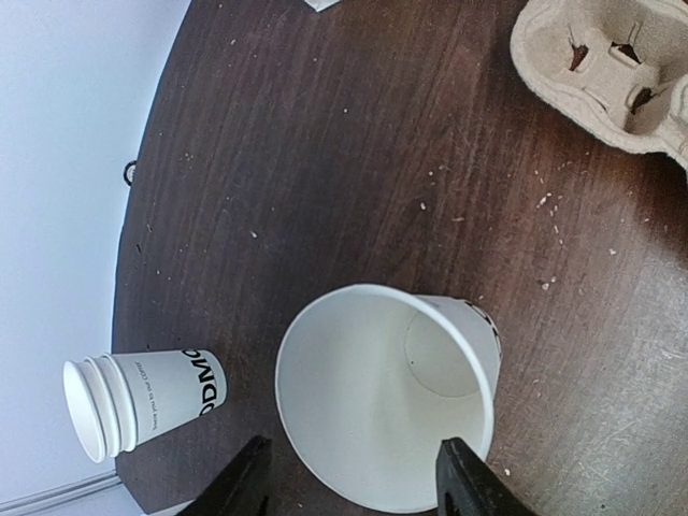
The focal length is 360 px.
### So how far away from us is the lidless white paper cup at <387, 398> in this picture? A rough figure will do.
Approximately 19 cm

### At what distance from the camera does point <117, 65> appear? A rough figure will do.
Approximately 38 cm

### Checking: how far is point <632, 312> from my camera right now? A rough figure will do.
Approximately 16 cm

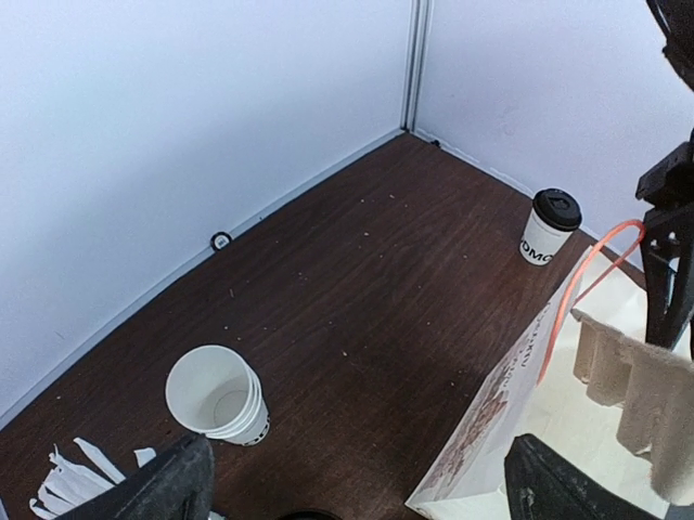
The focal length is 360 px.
### So how far away from us is the table at <358, 493> in this picture? A rough figure will do.
Approximately 38 cm

### At what distance from the camera does point <665, 289> appear? A rough figure will do.
Approximately 15 cm

### Checking: how far is point <274, 44> from my camera right now? A rough figure will do.
Approximately 48 cm

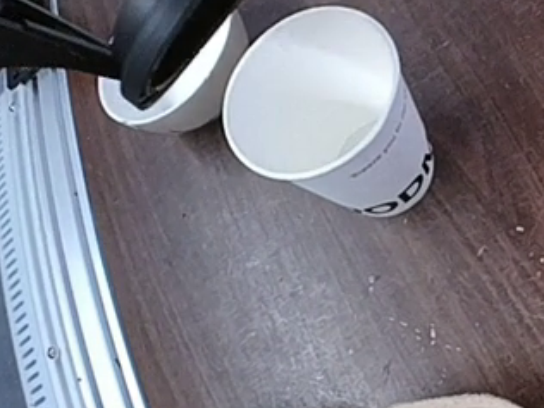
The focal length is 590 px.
### So how far away from us is the open cup at <326, 109> in this picture? A rough figure will do.
Approximately 29 cm

### At what distance from the camera does point <309, 107> appear? A rough figure will do.
Approximately 29 cm

### Checking: how far is point <331, 395> from my camera right now? A rough figure will do.
Approximately 33 cm

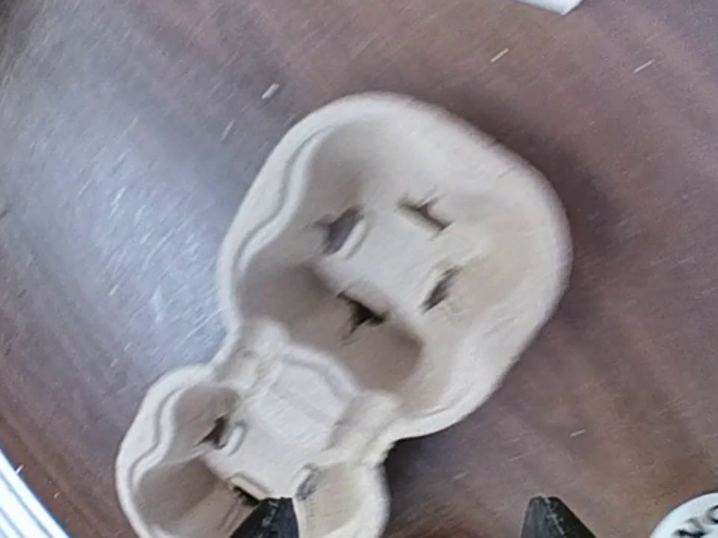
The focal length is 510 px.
### So how far away from us is point <580, 468> in this picture? A rough figure will do.
Approximately 20 cm

### At what distance from the camera does point <105, 209> appear? A rough figure will do.
Approximately 22 cm

### Checking: how far is point <59, 310> from my camera right now? A rough figure will do.
Approximately 24 cm

